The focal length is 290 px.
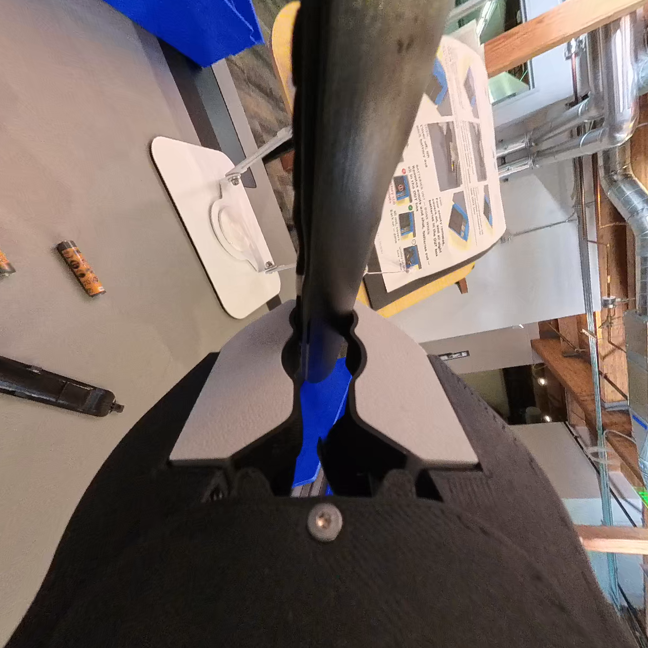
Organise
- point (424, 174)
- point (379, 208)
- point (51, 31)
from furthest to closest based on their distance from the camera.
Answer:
point (424, 174) > point (51, 31) > point (379, 208)

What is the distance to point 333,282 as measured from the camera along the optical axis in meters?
0.087

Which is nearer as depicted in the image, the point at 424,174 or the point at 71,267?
the point at 71,267

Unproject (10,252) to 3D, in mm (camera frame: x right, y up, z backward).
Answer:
(-205, 47, -188)

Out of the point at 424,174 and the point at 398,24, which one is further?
the point at 424,174

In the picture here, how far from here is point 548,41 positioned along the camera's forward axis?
1.854 meters

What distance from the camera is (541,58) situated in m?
2.822

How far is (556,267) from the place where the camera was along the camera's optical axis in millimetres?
3975

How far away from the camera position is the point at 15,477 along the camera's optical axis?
0.556ft

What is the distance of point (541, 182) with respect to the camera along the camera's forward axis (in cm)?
367.4

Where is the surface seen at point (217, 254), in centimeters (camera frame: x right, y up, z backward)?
(-13.6, 9.1, -37.0)

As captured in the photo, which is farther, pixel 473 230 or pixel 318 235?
pixel 473 230

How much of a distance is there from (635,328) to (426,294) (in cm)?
358.5

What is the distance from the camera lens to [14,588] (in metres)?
0.161

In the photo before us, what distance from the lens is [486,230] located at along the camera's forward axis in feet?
1.454

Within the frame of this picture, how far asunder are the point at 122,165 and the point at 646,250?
3647mm

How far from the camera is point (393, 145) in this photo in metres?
0.057

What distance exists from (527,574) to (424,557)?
1.5 cm

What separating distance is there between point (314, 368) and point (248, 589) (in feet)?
0.301

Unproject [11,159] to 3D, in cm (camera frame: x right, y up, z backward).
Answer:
(-21.7, 11.5, -20.0)

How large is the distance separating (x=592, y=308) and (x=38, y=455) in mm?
5409

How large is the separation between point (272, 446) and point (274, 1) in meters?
5.173

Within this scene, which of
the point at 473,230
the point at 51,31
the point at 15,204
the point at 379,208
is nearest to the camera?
the point at 379,208
